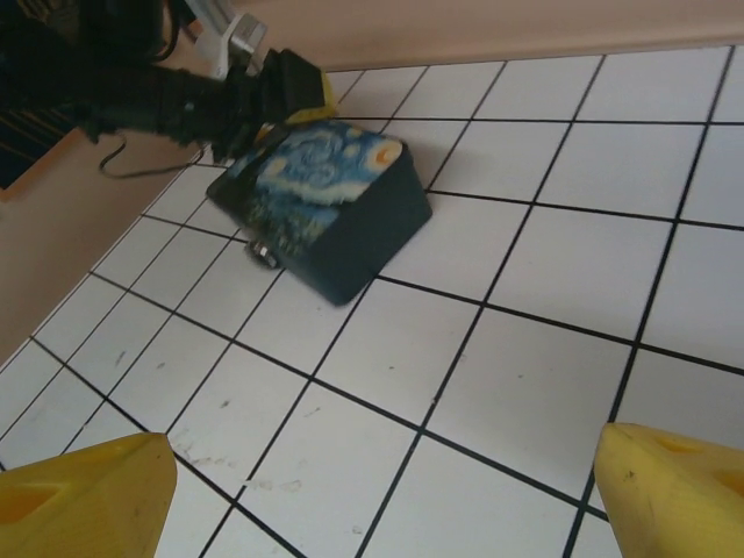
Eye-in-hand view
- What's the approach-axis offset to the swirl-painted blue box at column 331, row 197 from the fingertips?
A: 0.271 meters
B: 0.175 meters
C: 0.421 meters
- A
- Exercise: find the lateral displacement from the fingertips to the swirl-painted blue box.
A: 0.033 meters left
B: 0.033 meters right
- A
